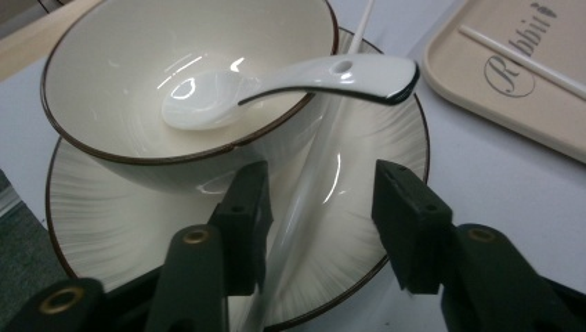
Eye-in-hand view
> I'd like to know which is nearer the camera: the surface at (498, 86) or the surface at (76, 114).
surface at (76, 114)
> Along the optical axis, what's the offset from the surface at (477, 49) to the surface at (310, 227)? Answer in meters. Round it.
-0.06
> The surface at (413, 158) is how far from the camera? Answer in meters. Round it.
0.14
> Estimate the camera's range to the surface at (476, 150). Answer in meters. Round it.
0.17
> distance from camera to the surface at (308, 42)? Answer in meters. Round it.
0.13
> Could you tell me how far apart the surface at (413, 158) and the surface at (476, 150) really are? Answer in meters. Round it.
0.06
